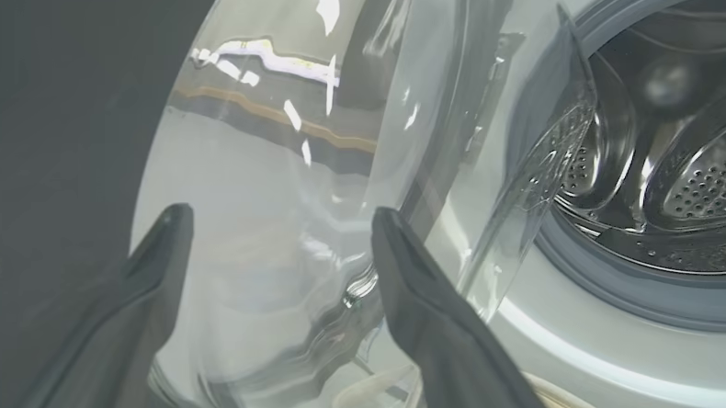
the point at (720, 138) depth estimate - 717 mm
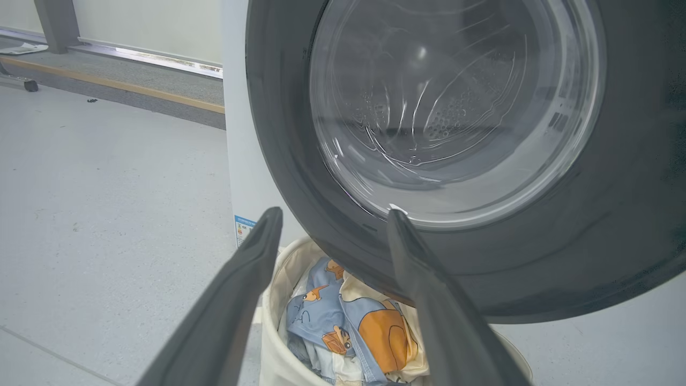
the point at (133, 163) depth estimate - 922 mm
